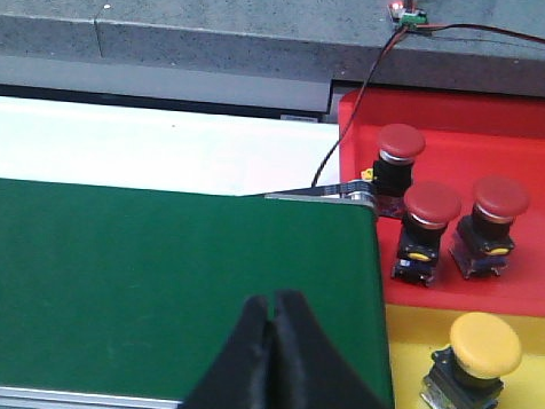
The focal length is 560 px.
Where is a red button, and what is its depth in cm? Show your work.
Location: (433, 202)
Edges: (404, 202), (460, 202)
Apparent size = 460 − 404 = 56 px
Real size ≈ 3.7 cm
Distance = focal length × real size / apparent size = 560 × 3.7 / 56 = 37.0 cm
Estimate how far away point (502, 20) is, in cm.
54.7
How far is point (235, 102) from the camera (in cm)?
57.7
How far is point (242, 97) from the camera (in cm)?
57.3
